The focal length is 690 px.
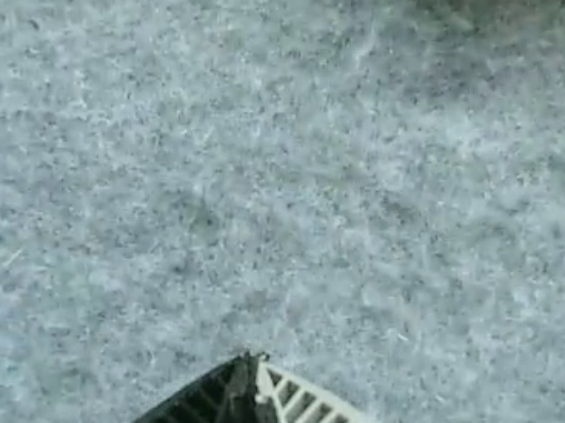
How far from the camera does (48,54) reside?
5.82 inches

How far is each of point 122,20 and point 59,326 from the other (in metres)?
0.065

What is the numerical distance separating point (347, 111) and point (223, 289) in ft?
0.149

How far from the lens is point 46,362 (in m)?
0.136

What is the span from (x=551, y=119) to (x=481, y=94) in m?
0.016

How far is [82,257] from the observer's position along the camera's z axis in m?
0.140

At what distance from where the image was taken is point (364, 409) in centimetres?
13.7

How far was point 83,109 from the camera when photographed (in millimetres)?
146

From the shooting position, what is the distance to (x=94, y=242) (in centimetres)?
14.1

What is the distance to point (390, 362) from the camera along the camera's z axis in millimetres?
139

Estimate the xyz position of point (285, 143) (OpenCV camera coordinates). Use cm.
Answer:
(0.1, -1.4, 14.6)

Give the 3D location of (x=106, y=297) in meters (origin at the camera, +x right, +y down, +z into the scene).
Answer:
(-0.035, 0.017, 0.139)

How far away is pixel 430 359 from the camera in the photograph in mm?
139

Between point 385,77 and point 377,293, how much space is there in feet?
0.150

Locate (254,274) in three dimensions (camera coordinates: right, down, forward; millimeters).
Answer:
(-6, 13, 141)

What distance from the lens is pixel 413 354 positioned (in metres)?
0.139

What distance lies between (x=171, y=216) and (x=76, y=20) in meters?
0.046

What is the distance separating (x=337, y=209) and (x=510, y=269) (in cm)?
3.8
